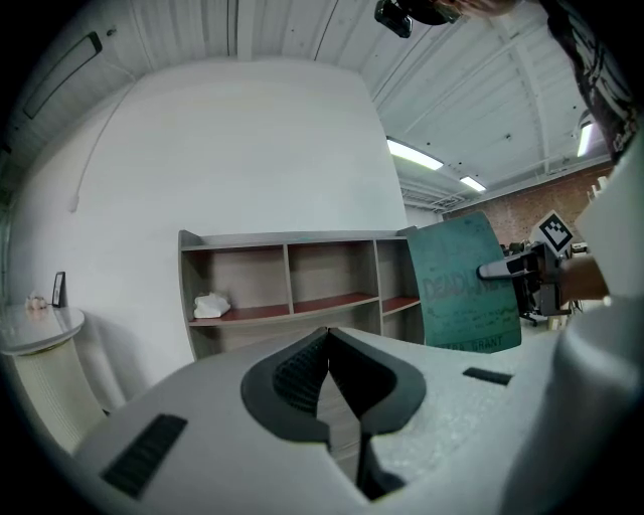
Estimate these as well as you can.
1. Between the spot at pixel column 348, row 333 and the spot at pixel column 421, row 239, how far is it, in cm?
26.5 cm
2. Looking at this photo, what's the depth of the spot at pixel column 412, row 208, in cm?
416.5 cm
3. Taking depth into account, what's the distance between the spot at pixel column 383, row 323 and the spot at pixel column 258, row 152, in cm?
96.0 cm
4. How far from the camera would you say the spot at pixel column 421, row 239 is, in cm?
27.1 cm
